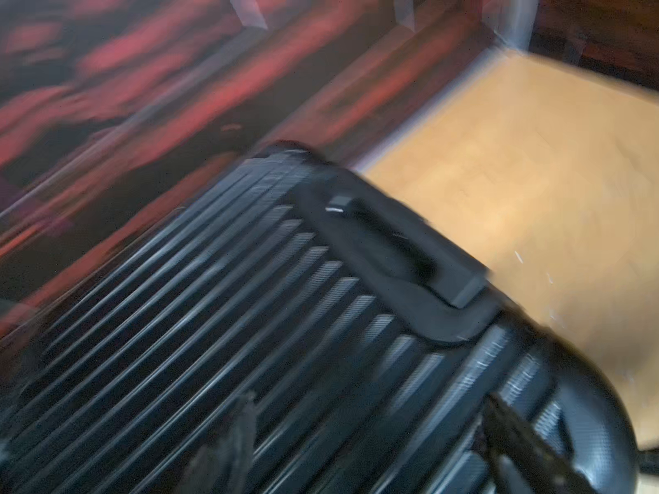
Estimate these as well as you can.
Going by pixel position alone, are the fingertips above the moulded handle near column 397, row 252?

no

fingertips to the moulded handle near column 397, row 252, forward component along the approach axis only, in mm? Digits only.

120

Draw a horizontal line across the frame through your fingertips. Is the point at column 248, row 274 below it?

no

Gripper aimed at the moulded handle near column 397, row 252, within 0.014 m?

no

